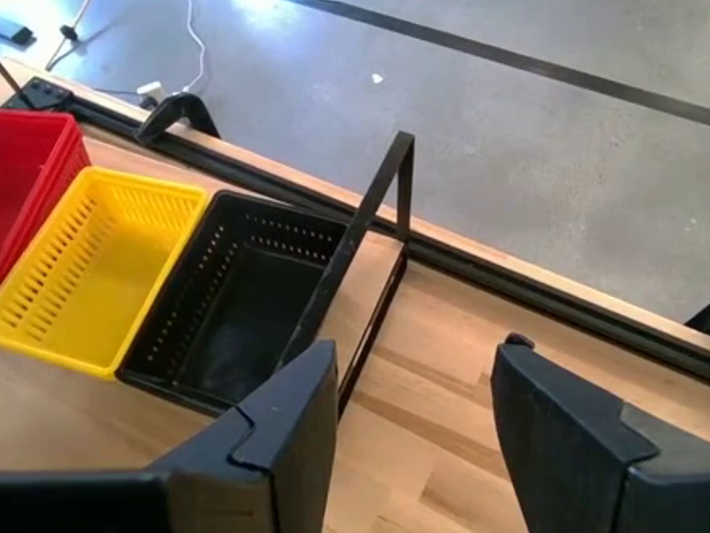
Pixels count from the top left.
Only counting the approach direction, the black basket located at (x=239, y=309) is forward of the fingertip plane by 288 mm.
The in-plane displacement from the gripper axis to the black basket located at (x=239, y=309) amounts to 117 mm left and 121 mm down.
